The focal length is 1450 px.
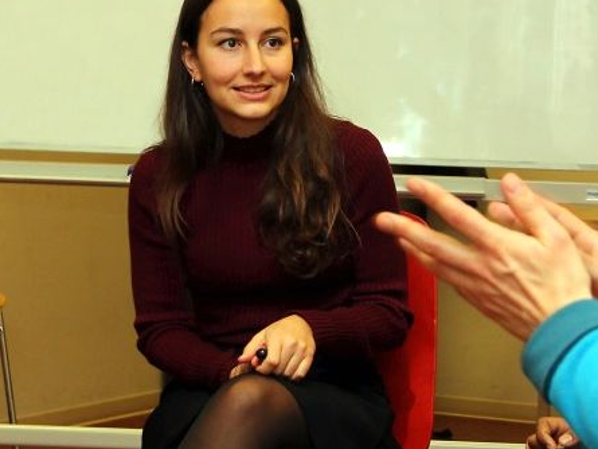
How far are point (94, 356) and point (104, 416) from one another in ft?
0.70

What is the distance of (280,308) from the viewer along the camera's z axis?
7.51 feet

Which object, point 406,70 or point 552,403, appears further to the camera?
point 406,70

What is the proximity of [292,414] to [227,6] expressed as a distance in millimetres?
744

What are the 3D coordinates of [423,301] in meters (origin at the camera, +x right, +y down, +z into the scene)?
(0.20, 0.12, 2.28)

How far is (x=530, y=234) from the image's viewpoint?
1.14 metres

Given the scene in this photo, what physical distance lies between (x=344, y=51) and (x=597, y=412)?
252 cm

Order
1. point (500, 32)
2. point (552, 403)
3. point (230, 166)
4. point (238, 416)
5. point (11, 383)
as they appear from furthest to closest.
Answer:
point (11, 383) → point (500, 32) → point (230, 166) → point (238, 416) → point (552, 403)

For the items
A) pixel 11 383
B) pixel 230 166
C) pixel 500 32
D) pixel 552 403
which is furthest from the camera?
pixel 11 383

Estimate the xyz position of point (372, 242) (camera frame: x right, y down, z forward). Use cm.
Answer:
(12, 3, 227)

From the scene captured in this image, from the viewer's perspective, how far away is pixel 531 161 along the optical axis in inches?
134

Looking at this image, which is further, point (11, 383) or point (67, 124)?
point (11, 383)

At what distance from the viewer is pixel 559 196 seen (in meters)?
3.35

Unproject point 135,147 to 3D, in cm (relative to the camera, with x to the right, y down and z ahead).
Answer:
(-39, -18, 349)

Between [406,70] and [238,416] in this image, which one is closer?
[238,416]

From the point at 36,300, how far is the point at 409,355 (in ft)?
9.16

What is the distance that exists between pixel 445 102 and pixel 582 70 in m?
0.33

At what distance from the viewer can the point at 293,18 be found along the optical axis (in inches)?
96.0

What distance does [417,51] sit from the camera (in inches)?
136

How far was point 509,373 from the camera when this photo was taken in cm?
549

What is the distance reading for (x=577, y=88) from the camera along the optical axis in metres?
3.40

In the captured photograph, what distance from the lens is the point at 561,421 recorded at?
2046 mm

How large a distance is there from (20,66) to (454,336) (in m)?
2.52
